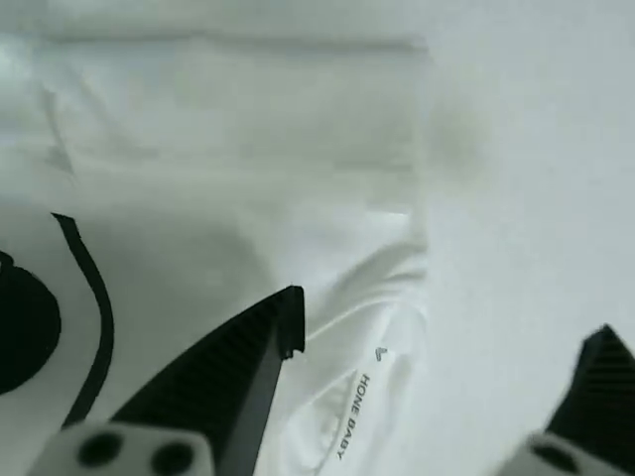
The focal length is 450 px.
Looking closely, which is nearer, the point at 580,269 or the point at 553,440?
the point at 553,440

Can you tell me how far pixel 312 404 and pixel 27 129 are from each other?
5.72 inches

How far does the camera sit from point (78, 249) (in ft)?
0.54

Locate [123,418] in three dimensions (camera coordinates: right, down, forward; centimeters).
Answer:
(-3.4, 3.4, 8.2)

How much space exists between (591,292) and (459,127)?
8.7 cm

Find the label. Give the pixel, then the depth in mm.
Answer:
(352,419), 180 mm

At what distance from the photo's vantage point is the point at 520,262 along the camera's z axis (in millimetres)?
181

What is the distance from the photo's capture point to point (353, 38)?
0.17 m

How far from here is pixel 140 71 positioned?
6.34 inches

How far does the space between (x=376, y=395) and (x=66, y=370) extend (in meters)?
0.12

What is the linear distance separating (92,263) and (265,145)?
0.08 metres

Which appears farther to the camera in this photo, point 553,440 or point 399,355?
point 399,355

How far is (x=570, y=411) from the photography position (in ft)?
0.27

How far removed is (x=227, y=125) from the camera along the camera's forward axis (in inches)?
6.57

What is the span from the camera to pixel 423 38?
6.64 inches

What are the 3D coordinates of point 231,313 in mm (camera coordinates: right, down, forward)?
(-31, 32, 174)

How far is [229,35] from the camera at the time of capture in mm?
164
